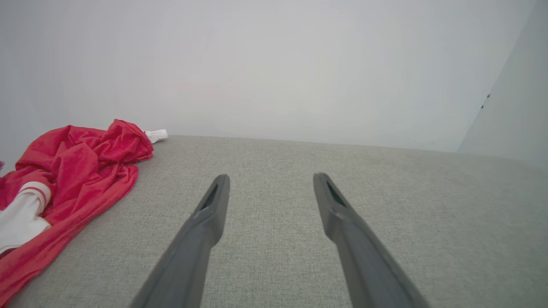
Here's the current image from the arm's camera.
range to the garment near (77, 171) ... 27.0 centimetres
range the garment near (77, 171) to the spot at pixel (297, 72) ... 49.0 centimetres
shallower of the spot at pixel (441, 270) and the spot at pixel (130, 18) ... The spot at pixel (441, 270)
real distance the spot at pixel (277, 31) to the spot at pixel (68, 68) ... 55.2 centimetres
